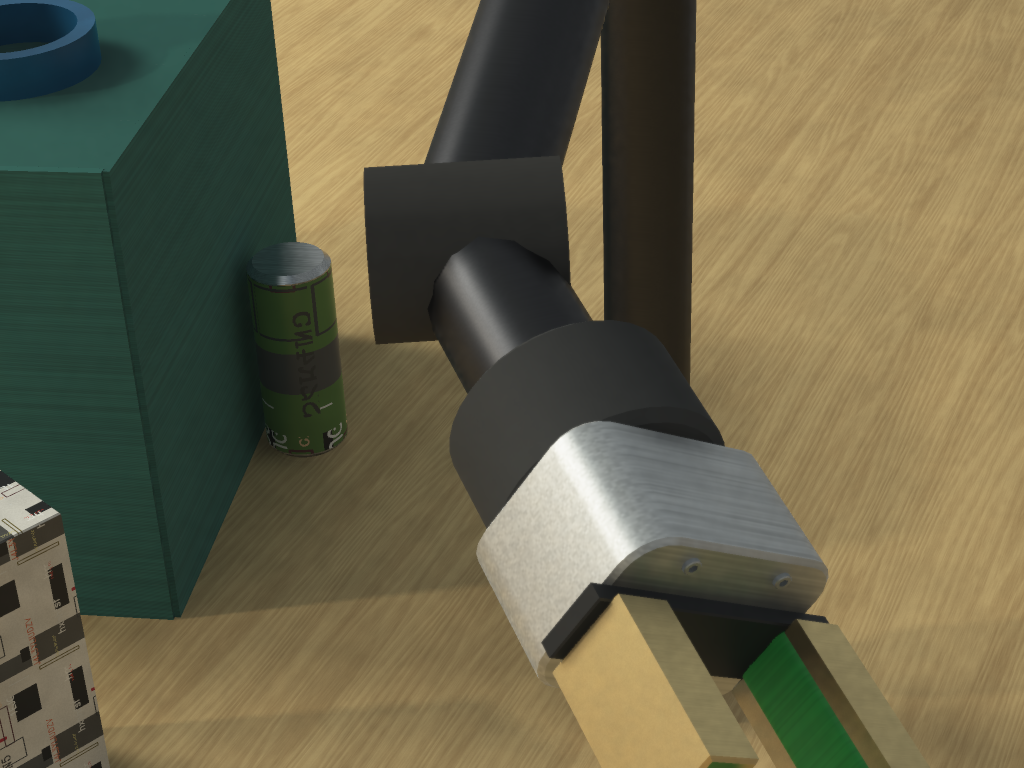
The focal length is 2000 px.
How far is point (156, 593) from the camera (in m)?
1.15
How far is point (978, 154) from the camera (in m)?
1.64
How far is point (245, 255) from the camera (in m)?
1.27
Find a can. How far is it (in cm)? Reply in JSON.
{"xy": [297, 348], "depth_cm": 125.3}
